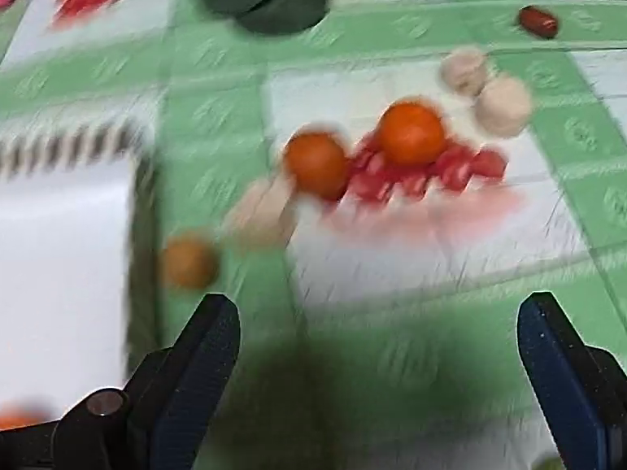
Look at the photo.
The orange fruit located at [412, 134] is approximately 3 cm in width.
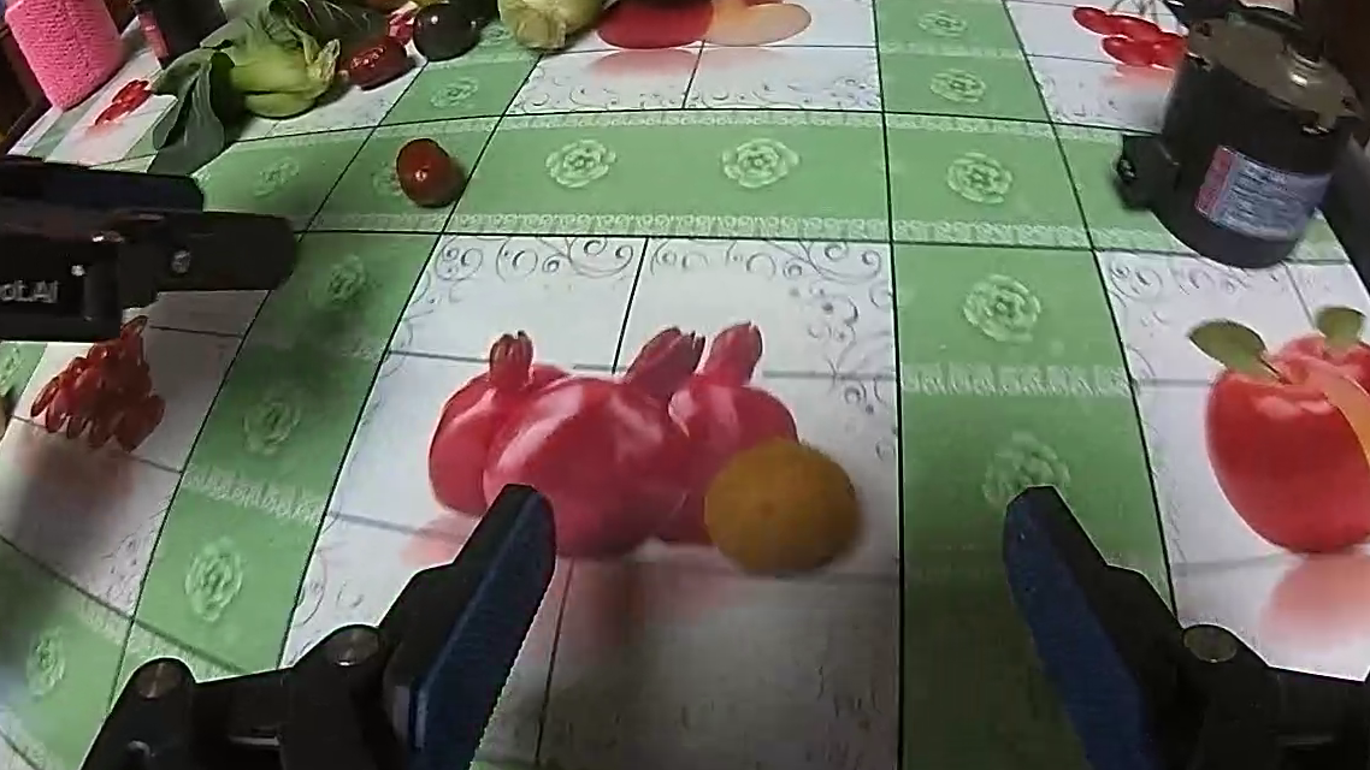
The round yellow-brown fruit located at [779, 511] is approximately 3 cm in width.
